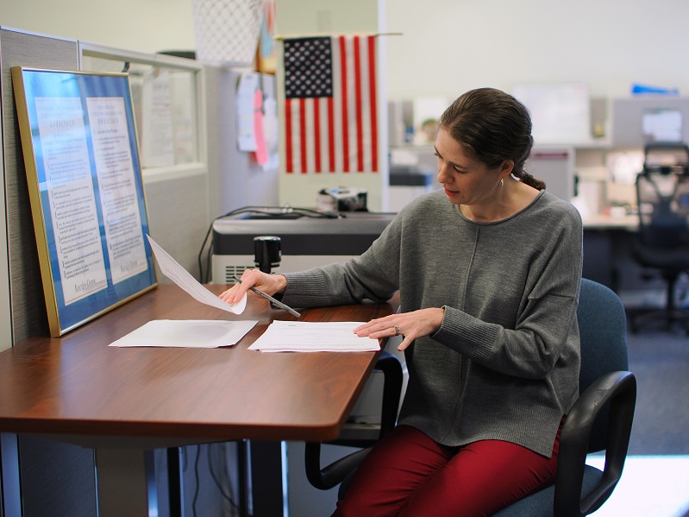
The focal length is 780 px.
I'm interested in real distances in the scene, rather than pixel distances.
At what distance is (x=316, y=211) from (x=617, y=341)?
0.88 metres

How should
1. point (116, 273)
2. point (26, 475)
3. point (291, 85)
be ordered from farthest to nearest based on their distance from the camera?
point (291, 85) > point (116, 273) > point (26, 475)

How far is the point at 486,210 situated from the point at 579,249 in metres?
0.19

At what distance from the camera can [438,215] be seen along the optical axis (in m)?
1.60

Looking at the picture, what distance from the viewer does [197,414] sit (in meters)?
1.02

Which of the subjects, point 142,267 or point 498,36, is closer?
point 142,267

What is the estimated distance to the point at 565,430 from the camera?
1.31 meters

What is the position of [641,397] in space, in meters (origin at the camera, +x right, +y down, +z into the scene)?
(1.44, 0.67, 3.78)

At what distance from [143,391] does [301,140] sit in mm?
1848

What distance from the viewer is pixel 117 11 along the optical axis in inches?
197

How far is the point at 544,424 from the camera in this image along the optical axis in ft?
4.70

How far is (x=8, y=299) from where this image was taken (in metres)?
1.35

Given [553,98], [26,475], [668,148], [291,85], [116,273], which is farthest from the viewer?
[553,98]

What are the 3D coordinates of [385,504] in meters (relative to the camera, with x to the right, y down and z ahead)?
(0.07, 0.44, 1.38)

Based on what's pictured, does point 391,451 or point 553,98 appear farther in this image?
point 553,98

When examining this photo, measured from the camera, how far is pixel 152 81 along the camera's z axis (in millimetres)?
2539

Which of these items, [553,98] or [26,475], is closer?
[26,475]

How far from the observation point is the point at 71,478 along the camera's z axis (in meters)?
1.56

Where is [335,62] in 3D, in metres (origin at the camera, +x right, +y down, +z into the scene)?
(-0.03, -0.70, 2.80)

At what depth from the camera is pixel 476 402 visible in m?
1.48

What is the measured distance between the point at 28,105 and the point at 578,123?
5801 millimetres

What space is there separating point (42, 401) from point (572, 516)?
0.86 meters

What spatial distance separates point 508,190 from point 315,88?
1428 mm
